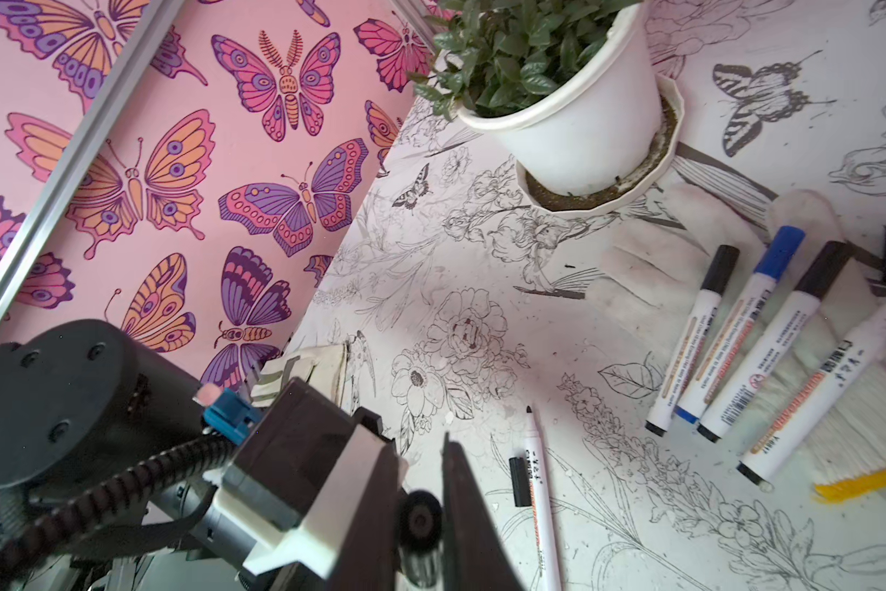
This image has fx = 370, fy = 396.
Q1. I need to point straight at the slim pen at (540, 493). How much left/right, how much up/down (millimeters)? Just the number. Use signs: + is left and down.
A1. [-97, 201]

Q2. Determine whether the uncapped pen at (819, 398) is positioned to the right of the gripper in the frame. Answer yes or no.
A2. Yes

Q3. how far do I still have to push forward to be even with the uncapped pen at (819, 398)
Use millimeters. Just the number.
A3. 93

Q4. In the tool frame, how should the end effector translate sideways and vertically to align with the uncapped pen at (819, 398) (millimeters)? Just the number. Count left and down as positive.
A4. [-228, 71]

